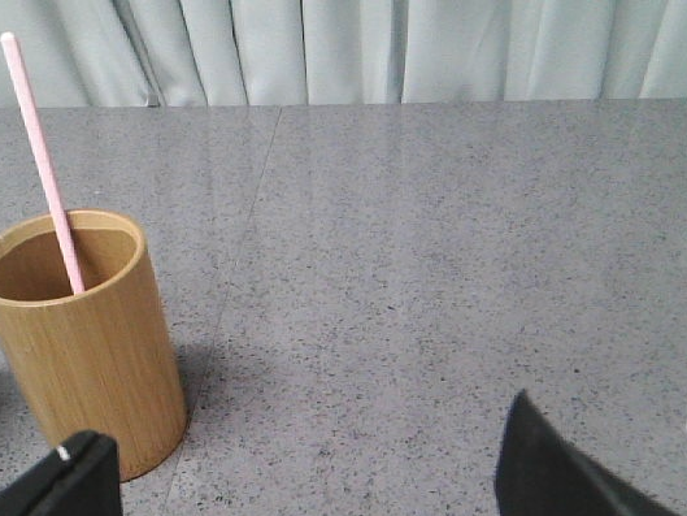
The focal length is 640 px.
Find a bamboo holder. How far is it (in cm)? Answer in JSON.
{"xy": [90, 354], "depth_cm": 30.1}
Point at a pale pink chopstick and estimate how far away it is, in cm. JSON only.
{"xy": [8, 39], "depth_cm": 30.8}
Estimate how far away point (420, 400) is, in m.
0.39
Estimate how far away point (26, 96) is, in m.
0.32
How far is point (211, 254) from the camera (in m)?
0.53
